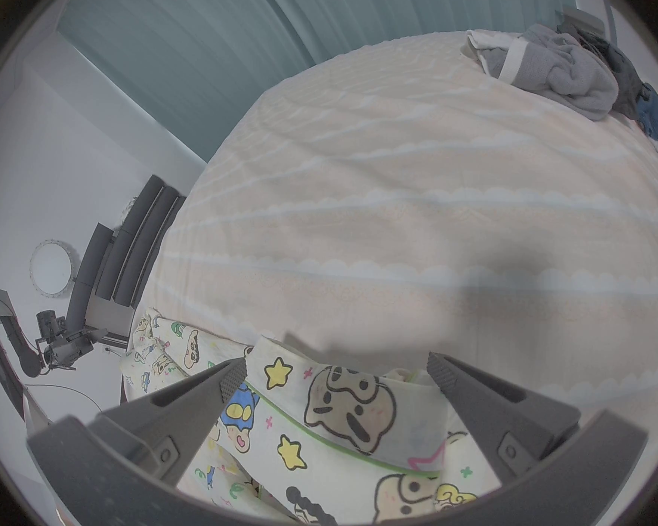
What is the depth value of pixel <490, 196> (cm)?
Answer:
13 centimeters
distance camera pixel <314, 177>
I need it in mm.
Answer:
239 millimeters
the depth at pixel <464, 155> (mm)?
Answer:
153 millimeters
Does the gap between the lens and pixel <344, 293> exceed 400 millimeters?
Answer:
no
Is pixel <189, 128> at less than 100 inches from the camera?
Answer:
yes
